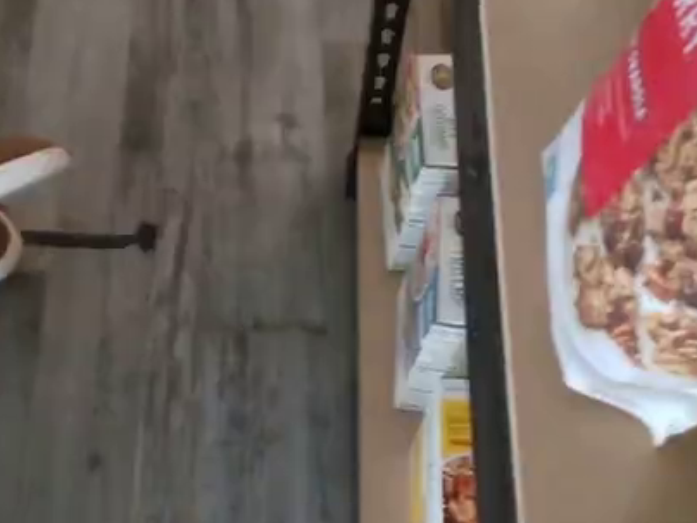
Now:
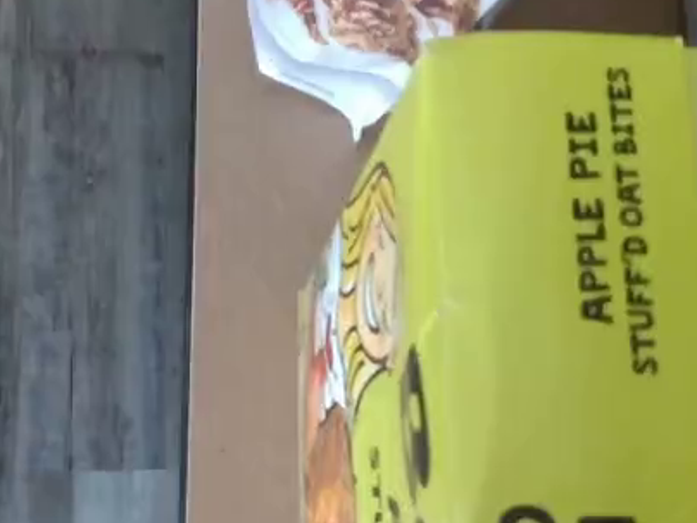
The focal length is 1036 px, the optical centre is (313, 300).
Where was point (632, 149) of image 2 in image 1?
out of view
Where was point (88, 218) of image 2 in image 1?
[260, 481]
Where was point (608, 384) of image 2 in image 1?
out of view
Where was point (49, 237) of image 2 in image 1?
[223, 500]
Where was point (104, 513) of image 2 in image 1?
out of view
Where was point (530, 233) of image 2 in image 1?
out of view
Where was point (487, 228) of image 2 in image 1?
out of view
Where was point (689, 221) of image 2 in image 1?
out of view
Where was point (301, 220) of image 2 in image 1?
[616, 517]
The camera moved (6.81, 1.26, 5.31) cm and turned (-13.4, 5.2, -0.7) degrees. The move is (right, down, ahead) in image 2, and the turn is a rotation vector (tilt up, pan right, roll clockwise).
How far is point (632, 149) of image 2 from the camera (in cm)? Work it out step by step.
Match in image 1: out of view, so can't triangulate
Estimated depth ~ 13.4 cm
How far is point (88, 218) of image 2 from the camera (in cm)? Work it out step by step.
Match in image 1: (260, 481)
Lens distortion: small
Without the rotation = (260, 481) rotated by (13.4, -5.2, 0.7) degrees = (165, 236)
Disparity in x = 165 - 88 = 77 px
Pixels from centre = 165 - 313 = -148 px
Depth = (focal length * move right - pixels from centre * move ahead) / disparity = (1036 * 6.81 - (-148) * 5.31) / 77 = (7055.16 - (-785.88)) / 77 = 7841.04 / 77 = 101.8 cm
